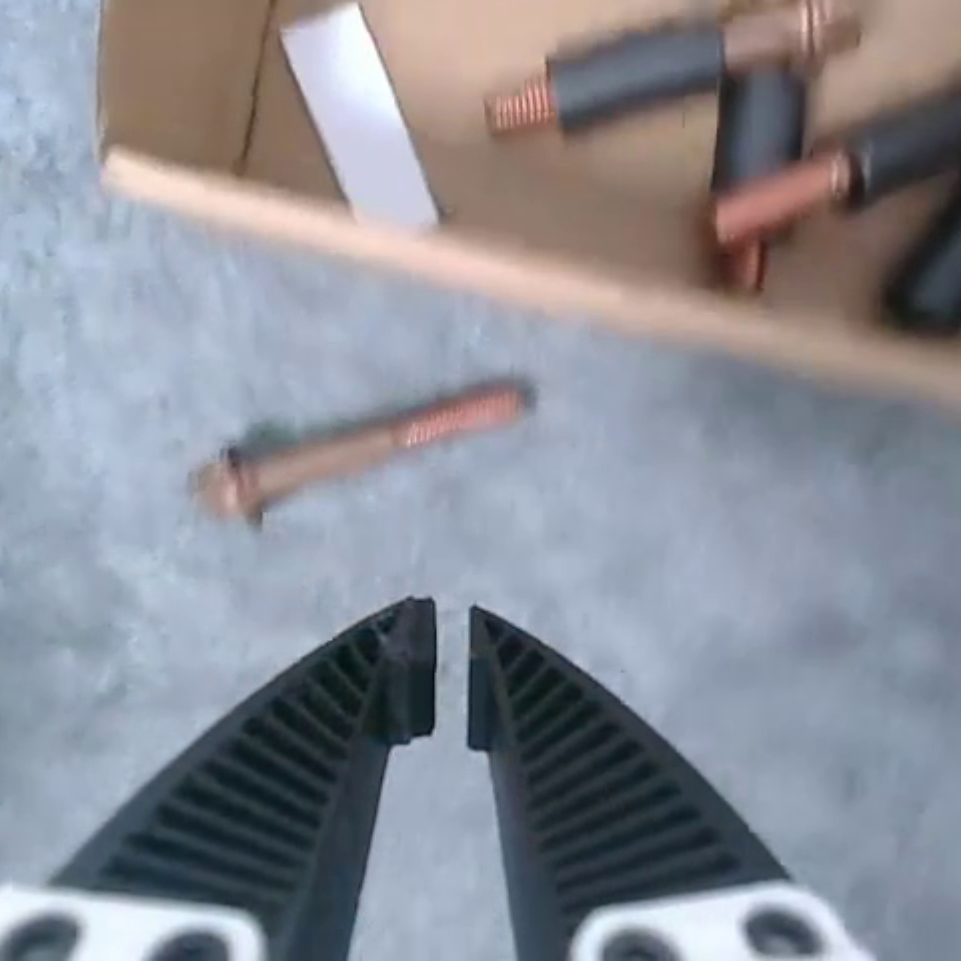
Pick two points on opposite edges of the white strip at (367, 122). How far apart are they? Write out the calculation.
Real span ≈ 1.8 cm
Opposite edges: (322, 141), (400, 109)
Apparent span = √((400 - 322)² + (141 - 109)²) = 84 px
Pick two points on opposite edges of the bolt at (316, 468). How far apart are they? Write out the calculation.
Real span ≈ 7.4 cm
Opposite edges: (196, 498), (519, 418)
Apparent span = √((519 - 196)² + (498 - 418)²) = 333 px
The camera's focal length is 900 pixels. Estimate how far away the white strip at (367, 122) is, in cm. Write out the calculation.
Depth = focal length · real span / apparent span = 900 · 1.8 / 84 = 19.3 cm
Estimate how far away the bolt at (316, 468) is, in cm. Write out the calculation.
Depth = focal length · real span / apparent span = 900 · 7.4 / 333 = 20.0 cm
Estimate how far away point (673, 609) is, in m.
0.218
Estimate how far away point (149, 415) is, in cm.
20.8
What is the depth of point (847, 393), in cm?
21.1
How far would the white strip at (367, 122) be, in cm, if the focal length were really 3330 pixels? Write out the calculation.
Depth = focal length · real span / apparent span = 3330 · 1.8 / 84 = 71.4 cm
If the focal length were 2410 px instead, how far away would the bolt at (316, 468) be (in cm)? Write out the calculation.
Depth = focal length · real span / apparent span = 2410 · 7.4 / 333 = 53.6 cm
